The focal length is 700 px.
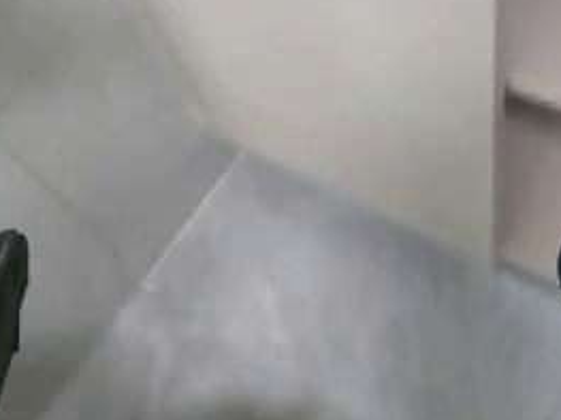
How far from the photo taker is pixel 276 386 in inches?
36.12

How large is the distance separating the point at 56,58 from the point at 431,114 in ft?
1.292

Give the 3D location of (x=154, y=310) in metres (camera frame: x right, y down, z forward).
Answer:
(-0.186, 0.149, 1.021)

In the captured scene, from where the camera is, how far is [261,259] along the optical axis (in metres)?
1.000

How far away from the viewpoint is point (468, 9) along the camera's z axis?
374 mm

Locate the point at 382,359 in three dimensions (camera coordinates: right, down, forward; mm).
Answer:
(131, 192, 890)

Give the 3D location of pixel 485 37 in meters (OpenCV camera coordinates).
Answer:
(0.108, -0.091, 0.384)

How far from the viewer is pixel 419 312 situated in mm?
896

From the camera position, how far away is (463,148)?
18.73 inches

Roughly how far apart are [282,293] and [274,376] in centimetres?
11.6

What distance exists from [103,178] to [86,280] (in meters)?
0.156

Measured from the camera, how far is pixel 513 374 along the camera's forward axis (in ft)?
2.712

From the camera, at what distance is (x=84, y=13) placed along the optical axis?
679mm

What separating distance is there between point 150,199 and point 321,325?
280 millimetres

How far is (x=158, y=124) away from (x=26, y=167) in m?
0.171

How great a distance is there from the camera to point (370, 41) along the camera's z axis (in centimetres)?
44.5

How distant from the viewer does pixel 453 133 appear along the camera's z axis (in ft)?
1.542

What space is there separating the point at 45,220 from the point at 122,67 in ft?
0.615
